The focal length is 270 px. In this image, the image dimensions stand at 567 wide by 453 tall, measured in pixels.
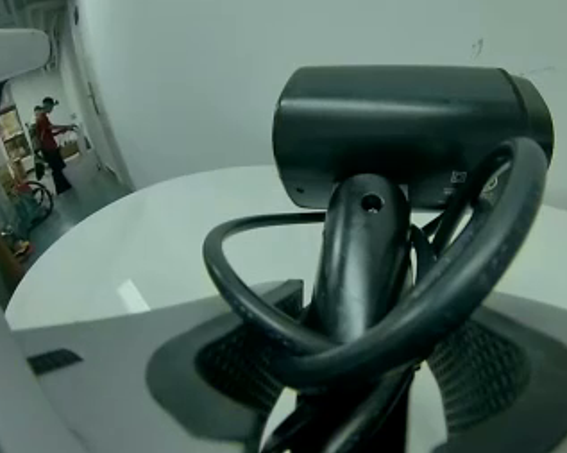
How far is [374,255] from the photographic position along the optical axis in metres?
0.095

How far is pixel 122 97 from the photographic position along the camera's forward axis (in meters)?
1.468

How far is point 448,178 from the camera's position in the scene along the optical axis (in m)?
0.090

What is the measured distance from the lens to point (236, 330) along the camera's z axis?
82mm

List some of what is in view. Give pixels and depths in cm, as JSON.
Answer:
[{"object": "black hair dryer", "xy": [412, 131], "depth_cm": 8.6}]

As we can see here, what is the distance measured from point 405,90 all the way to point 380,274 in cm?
6.9

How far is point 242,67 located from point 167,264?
442 millimetres

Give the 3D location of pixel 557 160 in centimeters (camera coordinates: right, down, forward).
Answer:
(35.3, -6.2, 23.3)

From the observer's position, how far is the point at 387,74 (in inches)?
3.45

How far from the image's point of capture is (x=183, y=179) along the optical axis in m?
0.625

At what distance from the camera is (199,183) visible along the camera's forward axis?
60.0cm

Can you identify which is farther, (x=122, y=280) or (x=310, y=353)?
(x=122, y=280)

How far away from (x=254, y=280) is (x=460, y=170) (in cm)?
31.5

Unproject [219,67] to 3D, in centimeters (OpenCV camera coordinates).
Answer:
(-18.6, -39.2, 62.7)

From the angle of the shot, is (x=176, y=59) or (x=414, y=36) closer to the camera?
(x=414, y=36)

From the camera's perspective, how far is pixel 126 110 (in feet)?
4.958

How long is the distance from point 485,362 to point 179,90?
3.326 ft
